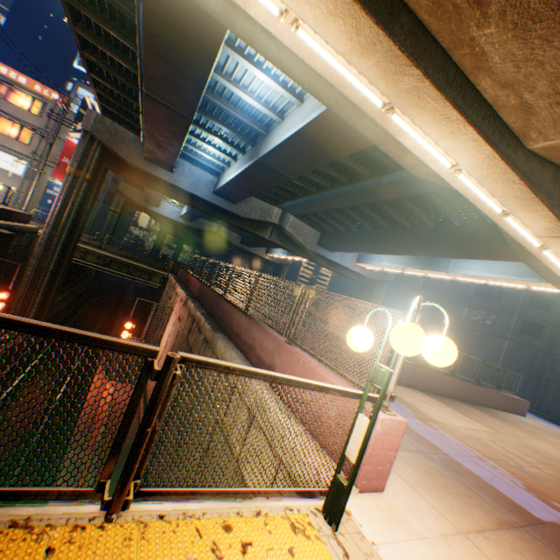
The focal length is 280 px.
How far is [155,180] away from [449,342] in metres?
24.9

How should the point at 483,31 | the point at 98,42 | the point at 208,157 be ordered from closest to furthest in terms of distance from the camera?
the point at 483,31 → the point at 98,42 → the point at 208,157

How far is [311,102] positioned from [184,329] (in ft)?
34.7

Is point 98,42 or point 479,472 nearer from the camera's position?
point 479,472

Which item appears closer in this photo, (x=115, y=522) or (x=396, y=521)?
(x=115, y=522)

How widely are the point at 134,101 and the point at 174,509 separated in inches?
765

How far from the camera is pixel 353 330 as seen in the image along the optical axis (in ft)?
10.1

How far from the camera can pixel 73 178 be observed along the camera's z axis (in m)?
19.5

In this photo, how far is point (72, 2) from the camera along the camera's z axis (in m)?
10.3

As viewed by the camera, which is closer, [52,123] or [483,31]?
[483,31]

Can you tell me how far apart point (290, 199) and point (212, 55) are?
1484 cm

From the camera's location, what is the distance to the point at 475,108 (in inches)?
214

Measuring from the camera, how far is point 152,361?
209 cm

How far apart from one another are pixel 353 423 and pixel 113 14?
15.4 m

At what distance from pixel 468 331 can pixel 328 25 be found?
37.5 meters

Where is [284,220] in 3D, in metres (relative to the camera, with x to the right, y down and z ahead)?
(0.46, -5.60, 26.55)

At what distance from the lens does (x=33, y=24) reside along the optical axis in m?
46.5

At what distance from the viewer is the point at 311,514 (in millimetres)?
2672

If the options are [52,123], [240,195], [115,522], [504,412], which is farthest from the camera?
[52,123]

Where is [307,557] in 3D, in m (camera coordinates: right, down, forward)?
(0.22, 2.17, 2.19)

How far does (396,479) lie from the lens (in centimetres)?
389

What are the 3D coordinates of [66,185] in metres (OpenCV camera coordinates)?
(-15.04, -6.61, 19.69)

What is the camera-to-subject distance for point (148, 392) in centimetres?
1529
